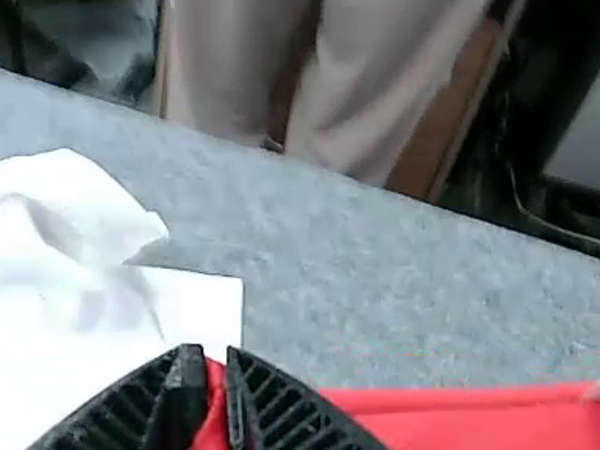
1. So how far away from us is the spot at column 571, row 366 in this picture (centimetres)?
38.1 cm
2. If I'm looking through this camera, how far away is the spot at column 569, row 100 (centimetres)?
117.9 cm
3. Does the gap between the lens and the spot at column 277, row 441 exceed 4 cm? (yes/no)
Yes
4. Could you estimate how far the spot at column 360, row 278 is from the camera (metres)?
0.415 m
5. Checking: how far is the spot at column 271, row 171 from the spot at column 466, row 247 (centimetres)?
13.8 cm
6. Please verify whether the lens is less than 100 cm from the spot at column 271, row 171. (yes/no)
Yes
